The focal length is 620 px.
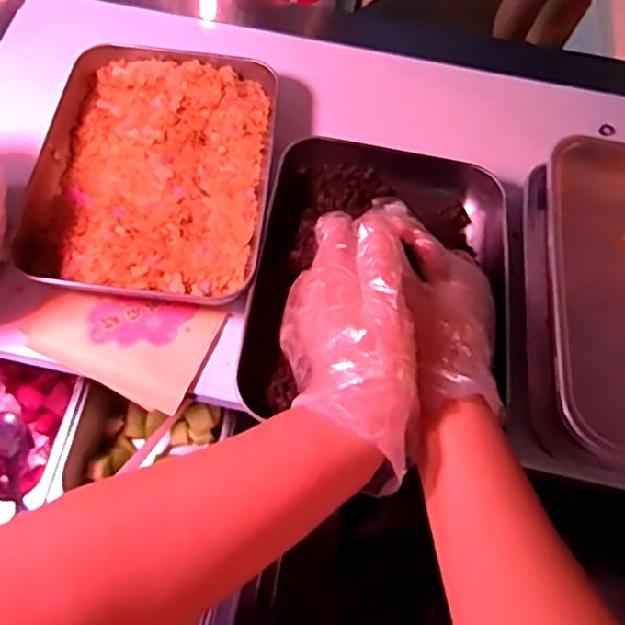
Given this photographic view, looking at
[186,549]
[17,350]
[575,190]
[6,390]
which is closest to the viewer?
[186,549]

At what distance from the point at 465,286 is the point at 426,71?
316mm

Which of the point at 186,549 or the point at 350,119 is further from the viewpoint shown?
the point at 350,119

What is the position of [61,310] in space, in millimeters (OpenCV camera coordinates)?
(-208, -3, 500)

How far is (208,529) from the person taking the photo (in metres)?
0.32

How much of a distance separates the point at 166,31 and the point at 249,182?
22.9cm

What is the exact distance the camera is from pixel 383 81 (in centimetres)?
63.6

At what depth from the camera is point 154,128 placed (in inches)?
21.51

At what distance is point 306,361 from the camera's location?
1.285 feet

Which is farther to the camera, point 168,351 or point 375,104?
point 375,104

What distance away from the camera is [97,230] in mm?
510

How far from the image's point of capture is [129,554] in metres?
0.31

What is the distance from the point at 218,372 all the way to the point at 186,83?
0.28 metres

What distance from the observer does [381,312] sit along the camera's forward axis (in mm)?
369

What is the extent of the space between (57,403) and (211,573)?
0.43m

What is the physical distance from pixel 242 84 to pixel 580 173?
31.4cm

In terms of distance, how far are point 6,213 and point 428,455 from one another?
1.163 ft

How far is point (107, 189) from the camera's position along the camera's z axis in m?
0.54

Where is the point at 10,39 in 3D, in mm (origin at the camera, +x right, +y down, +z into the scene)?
(-326, -293, 606)

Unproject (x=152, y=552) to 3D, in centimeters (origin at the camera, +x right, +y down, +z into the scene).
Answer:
(-7.8, 11.1, 31.0)

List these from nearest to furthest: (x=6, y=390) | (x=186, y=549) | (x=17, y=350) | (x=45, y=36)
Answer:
(x=186, y=549)
(x=17, y=350)
(x=45, y=36)
(x=6, y=390)

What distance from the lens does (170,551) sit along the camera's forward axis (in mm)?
313
